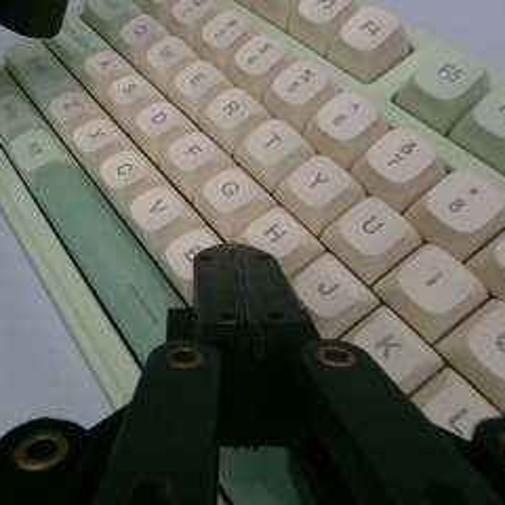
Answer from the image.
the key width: 1.9 cm
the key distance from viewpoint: 12.2 cm
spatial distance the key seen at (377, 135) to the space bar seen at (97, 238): 8.2 cm
